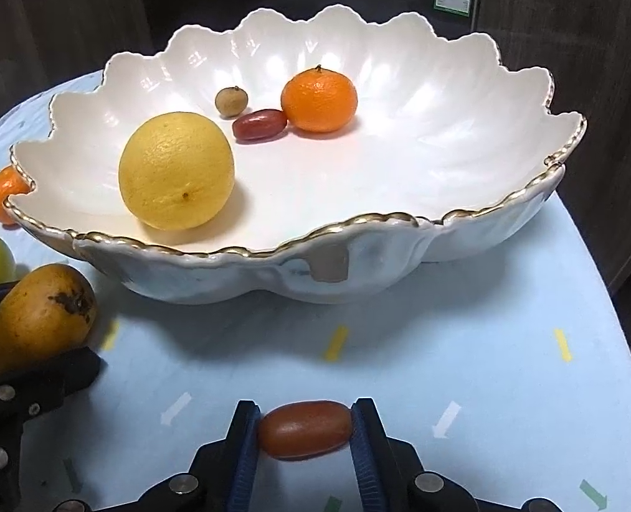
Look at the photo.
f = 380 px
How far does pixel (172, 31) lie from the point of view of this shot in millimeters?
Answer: approx. 603 mm
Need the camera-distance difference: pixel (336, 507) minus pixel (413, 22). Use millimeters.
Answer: approx. -144 mm
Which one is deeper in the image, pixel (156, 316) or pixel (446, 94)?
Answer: pixel (446, 94)
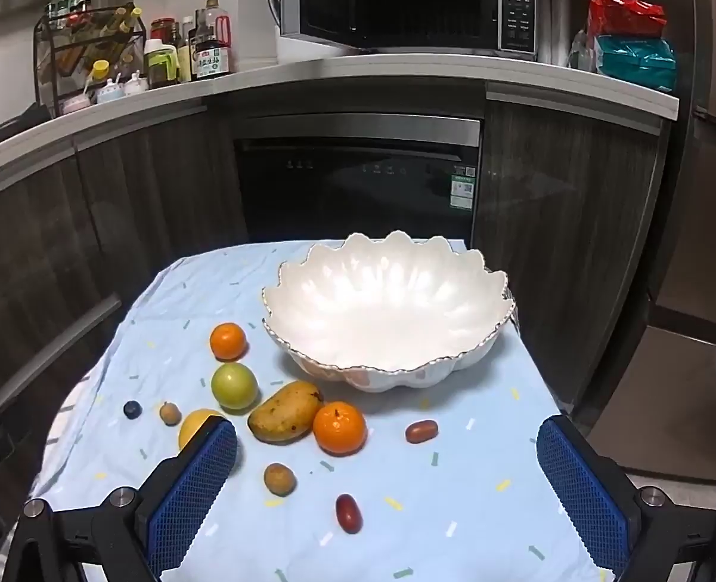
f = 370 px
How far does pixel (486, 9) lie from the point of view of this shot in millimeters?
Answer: approx. 606 mm
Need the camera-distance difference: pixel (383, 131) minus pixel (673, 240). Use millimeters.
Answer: approx. 249 mm
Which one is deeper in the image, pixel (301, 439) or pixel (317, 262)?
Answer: pixel (317, 262)
